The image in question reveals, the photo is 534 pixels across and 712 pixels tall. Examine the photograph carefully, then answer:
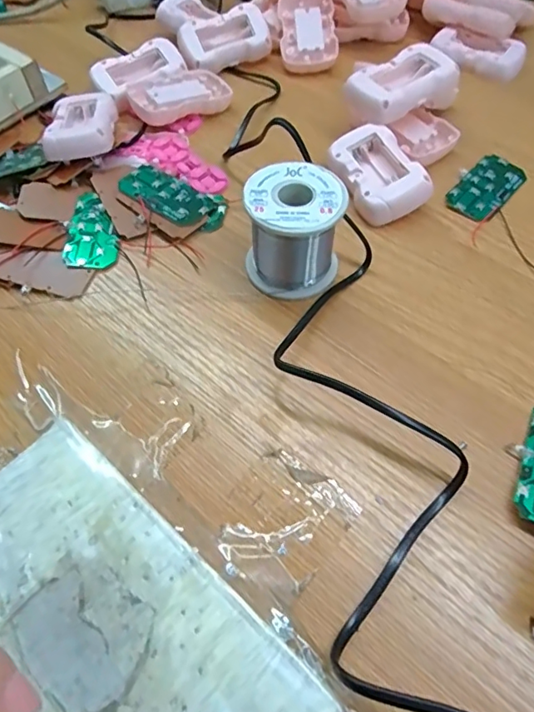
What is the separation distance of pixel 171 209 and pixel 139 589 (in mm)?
256

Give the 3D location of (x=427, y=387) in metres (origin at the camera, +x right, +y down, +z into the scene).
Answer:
(0.095, 0.018, 0.311)

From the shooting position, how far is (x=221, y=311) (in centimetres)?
34.2

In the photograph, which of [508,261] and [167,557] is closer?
[167,557]

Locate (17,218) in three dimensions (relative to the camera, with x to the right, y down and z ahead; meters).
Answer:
(-0.184, -0.101, 0.374)

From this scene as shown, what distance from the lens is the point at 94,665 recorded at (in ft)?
0.764

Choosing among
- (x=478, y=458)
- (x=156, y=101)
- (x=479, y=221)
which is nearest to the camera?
(x=478, y=458)

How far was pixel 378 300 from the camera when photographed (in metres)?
0.343

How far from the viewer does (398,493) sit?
0.278 metres

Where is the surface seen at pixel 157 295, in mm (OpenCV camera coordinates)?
(-74, -41, 348)

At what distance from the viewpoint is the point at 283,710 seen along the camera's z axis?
224 mm

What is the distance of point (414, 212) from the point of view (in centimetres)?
38.5

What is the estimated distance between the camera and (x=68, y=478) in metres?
0.275

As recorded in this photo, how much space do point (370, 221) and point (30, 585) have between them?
0.307 meters

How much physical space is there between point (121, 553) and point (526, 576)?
7.65 inches

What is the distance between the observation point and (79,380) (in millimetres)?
314

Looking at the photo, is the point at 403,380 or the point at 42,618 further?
the point at 403,380

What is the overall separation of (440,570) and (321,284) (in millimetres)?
184

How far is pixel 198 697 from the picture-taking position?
226mm

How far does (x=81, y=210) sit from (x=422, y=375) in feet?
0.890

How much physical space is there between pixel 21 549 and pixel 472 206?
368 millimetres

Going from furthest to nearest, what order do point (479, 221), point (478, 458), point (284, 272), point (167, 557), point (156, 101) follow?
point (156, 101) > point (479, 221) > point (284, 272) > point (478, 458) > point (167, 557)

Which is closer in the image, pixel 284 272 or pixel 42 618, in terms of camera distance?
pixel 42 618
